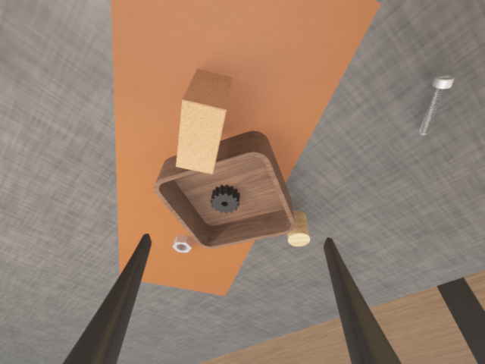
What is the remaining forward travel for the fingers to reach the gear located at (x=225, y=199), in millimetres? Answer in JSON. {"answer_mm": 152}
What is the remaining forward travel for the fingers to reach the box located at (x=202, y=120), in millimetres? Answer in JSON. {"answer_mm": 108}
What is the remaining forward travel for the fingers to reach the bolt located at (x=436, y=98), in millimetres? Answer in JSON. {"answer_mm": 161}
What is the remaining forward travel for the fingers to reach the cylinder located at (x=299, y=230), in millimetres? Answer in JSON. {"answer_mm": 133}
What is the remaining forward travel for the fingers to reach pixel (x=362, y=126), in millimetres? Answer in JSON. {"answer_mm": 171}
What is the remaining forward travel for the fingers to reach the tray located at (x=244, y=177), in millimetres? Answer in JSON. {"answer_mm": 169}
